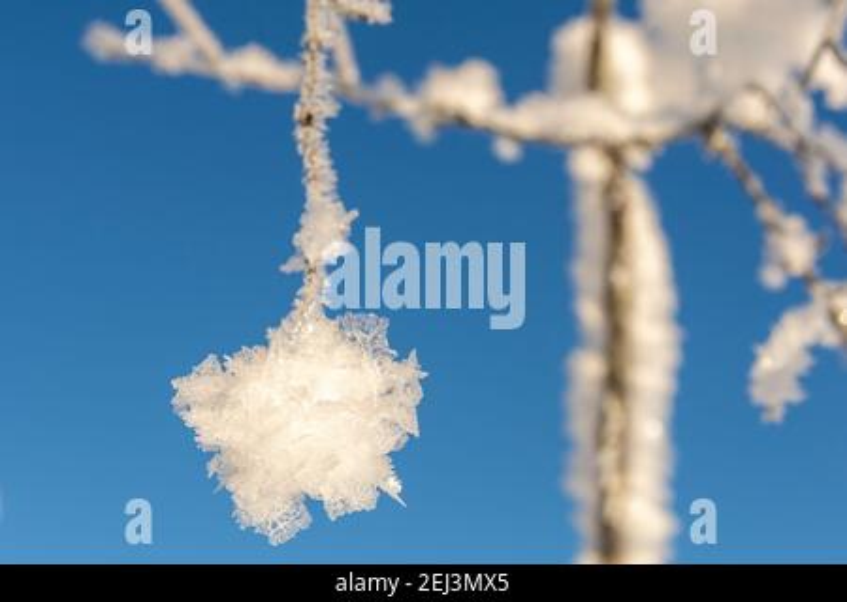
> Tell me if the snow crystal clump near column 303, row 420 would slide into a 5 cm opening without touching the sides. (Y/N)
Y.
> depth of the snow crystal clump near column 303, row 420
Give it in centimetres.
18.6 cm.
